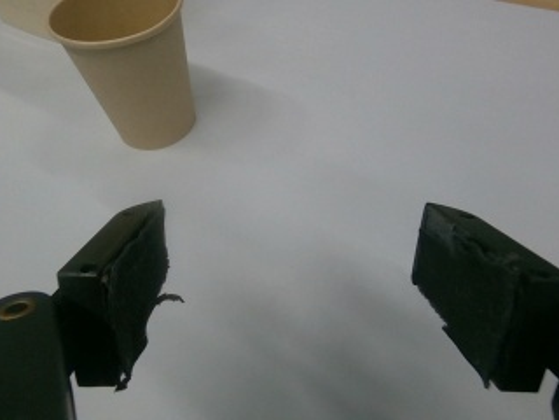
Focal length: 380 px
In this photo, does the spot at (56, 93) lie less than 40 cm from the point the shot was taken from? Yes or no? yes
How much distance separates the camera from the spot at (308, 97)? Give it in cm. about 27.3 cm
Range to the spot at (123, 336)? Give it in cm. about 7.1 cm
